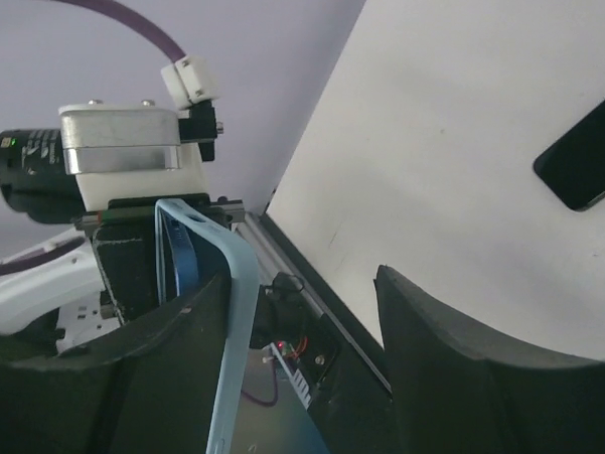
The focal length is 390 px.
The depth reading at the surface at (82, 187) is 185 millimeters.
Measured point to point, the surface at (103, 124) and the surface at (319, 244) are 509 millimeters apart.
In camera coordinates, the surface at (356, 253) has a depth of 569 millimeters.
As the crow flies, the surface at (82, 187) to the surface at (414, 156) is 427 millimeters.
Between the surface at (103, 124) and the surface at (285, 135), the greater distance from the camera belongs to the surface at (285, 135).
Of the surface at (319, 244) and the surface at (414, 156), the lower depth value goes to the surface at (414, 156).
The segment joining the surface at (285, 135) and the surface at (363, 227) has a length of 344 millimeters.
